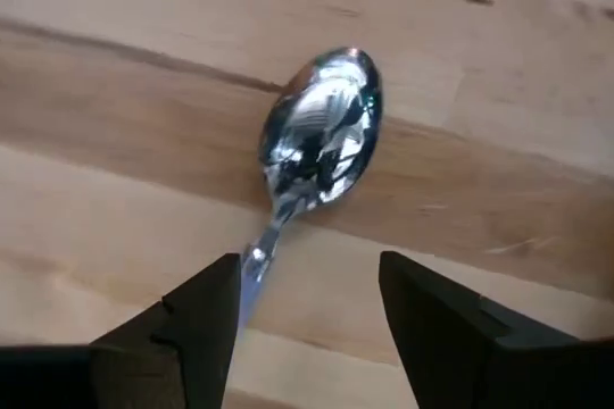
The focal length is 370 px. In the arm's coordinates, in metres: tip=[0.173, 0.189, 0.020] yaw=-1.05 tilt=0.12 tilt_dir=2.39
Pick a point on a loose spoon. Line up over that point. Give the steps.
Loose spoon: pixel (318, 111)
Spot straight below the gripper: (316, 222)
Offset right in the image ≈ 0.000 m
Offset up in the image ≈ 0.042 m
Image right, in the arm's axes = (cos(yaw), sin(yaw)) = (cos(-1.05), sin(-1.05)) = (0.498, -0.867)
Image up, in the arm's axes = (-sin(yaw), cos(yaw)) = (0.867, 0.498)
Move = offset right × image right + offset up × image up = 0.000 × (0.498, -0.867) + 0.042 × (0.867, 0.498) = (0.036, 0.021) m
Goal = tip + move = (0.173, 0.189) + (0.036, 0.021) = (0.209, 0.210) m
Length of the move = √(0.036² + 0.021²) = 0.042 m
Lined up to begin with (within 0.02 m)? 0.042 ≥ 0.02, so no
